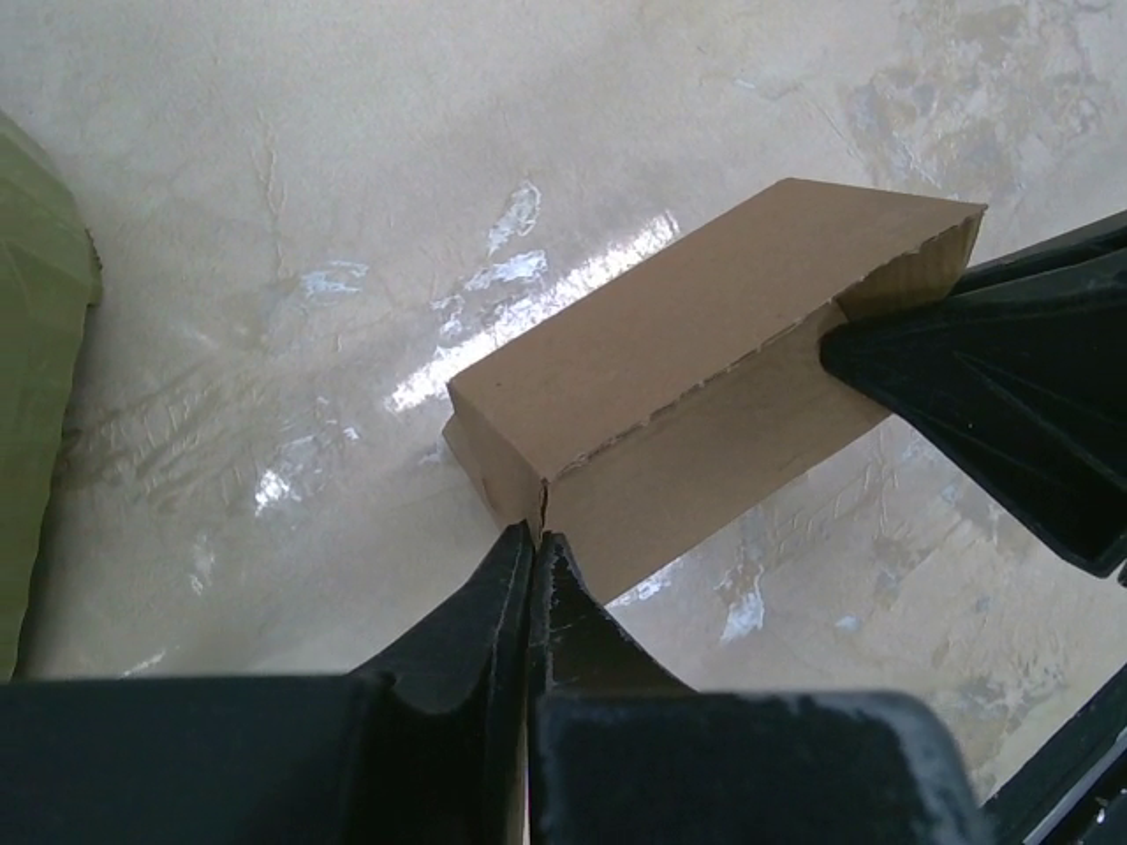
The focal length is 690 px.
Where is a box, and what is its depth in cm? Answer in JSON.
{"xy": [631, 423], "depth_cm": 13.5}
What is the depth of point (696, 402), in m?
0.174
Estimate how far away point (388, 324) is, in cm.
25.9
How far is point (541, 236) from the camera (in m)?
0.272
